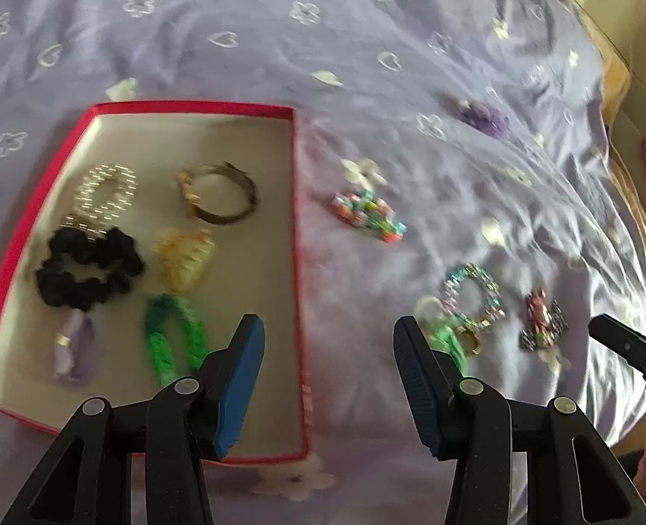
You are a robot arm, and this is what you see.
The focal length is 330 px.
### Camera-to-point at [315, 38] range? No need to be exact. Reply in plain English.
The camera is 39 cm from the point at [315, 38].

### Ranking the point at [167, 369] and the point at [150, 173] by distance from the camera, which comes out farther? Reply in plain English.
The point at [150, 173], I'd say.

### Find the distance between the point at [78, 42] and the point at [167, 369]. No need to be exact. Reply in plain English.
They're about 41 cm apart.

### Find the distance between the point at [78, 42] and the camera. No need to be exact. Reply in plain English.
26 cm, roughly.

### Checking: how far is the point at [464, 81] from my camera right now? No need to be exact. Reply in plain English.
The point at [464, 81] sits about 48 cm away.

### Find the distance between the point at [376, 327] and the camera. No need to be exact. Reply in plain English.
Estimated at 22 cm.

